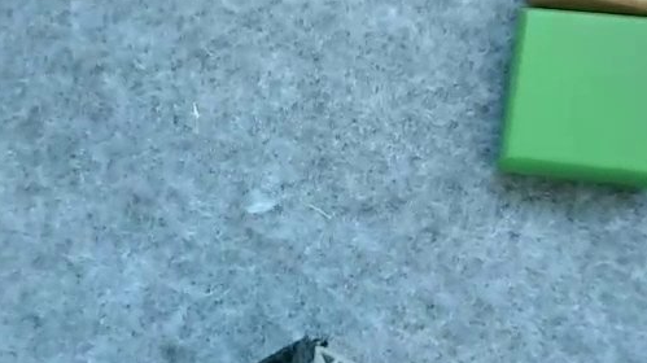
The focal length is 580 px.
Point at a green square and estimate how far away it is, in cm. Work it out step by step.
Pixel: (594, 104)
Endpoints: (585, 179), (603, 14)
Apparent size = √((603 − 585)² + (179 − 14)²) = 166 px
Physical size ≈ 3.5 cm
Depth = focal length × physical size / apparent size = 580 × 3.5 / 166 = 12.2 cm
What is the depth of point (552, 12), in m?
0.125
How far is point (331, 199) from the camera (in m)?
0.136
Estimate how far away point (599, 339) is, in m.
0.126
